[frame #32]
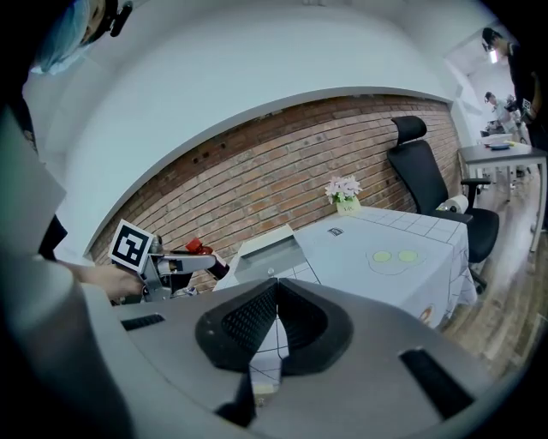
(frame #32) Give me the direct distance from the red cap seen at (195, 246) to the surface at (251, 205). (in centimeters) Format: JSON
{"result_cm": 51.0}
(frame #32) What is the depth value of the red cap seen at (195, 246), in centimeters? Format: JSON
{"result_cm": 23.9}
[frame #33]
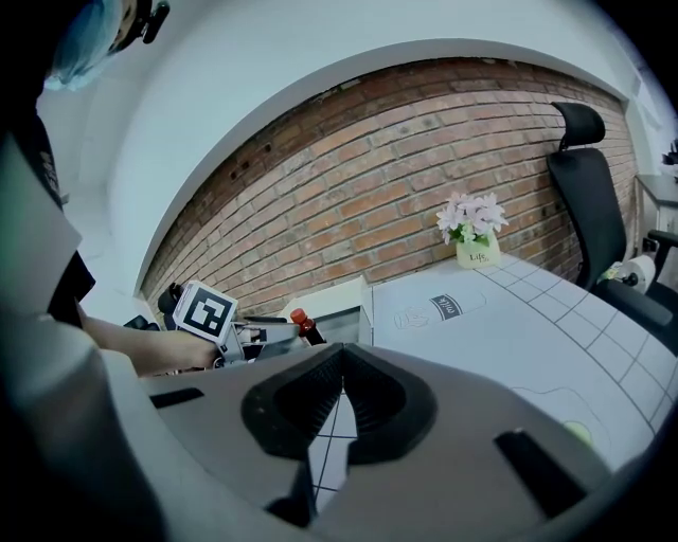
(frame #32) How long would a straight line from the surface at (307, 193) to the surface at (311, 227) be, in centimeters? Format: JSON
{"result_cm": 19.8}
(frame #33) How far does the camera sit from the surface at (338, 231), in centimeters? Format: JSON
{"result_cm": 53.8}
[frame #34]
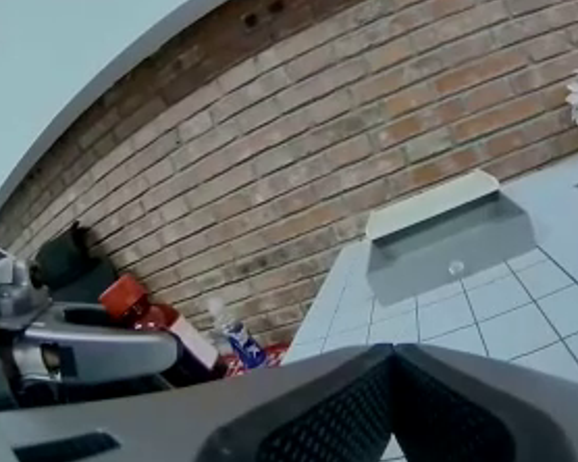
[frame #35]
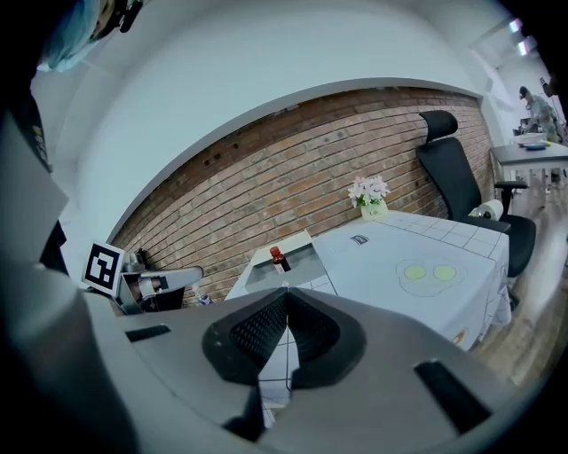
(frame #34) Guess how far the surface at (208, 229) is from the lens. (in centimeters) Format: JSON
{"result_cm": 96.8}
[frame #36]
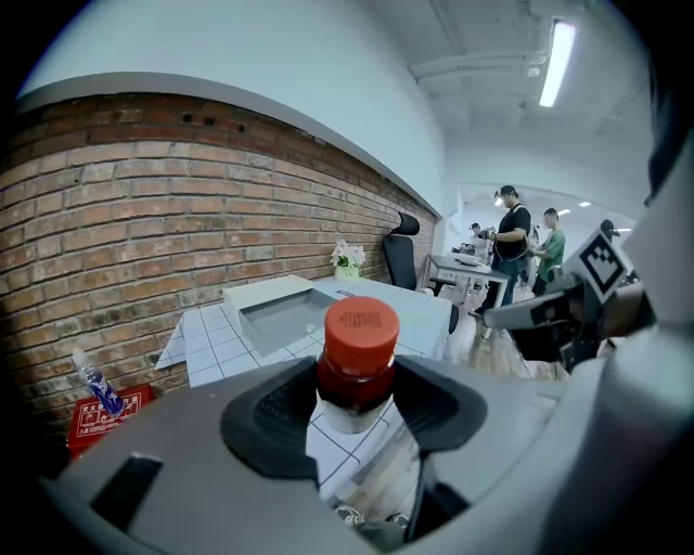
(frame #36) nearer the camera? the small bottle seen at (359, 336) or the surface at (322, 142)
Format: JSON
{"result": "small bottle seen at (359, 336)"}
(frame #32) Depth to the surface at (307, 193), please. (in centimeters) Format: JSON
{"result_cm": 72.6}
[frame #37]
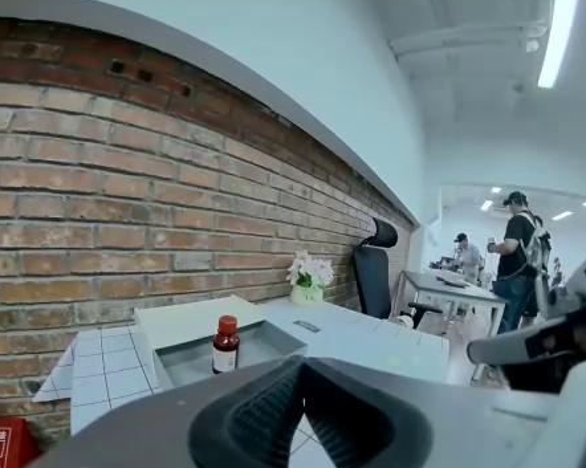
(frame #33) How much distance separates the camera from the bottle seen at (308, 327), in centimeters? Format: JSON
{"result_cm": 31.6}
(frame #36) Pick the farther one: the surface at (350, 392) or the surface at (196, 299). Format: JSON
{"result": "surface at (196, 299)"}
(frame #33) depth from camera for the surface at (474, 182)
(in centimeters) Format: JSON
{"result_cm": 39.4}
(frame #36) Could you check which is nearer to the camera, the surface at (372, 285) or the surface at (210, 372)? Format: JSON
{"result": "surface at (210, 372)"}
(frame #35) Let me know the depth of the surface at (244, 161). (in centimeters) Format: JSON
{"result_cm": 66.4}
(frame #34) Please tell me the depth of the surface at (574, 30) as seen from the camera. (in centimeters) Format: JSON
{"result_cm": 43.6}
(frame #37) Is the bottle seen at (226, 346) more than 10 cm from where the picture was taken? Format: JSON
{"result": true}
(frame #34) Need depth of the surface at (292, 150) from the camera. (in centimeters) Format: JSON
{"result_cm": 79.5}
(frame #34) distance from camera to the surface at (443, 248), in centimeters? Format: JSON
{"result_cm": 37.8}
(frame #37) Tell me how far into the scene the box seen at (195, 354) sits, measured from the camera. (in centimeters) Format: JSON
{"result_cm": 30.8}
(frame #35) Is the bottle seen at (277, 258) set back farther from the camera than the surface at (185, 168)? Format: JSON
{"result": false}
